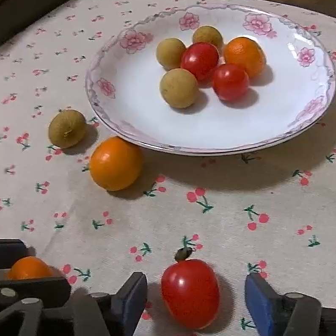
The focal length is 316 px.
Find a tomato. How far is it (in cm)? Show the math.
Pixel: (190, 293)
Edge pixels: (165, 269), (217, 315)
Apparent size = sqrt((217 - 165)^2 + (315 - 269)^2) = 69 px
True size: about 3.1 cm
Depth = focal length * true size / apparent size = 316 * 3.1 / 69 = 14.2 cm
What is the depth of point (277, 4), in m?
0.306
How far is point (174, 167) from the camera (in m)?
0.215
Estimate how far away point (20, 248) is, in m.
0.178
